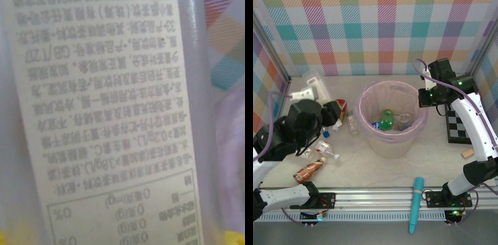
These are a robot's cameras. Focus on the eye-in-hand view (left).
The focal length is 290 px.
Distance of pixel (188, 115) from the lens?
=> Estimated at 60 mm.
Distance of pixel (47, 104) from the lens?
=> Estimated at 51 mm.
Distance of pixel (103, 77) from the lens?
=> Estimated at 53 mm.
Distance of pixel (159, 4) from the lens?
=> Estimated at 56 mm.
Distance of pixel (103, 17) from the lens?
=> Estimated at 52 mm.
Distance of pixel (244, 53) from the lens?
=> Estimated at 720 mm.
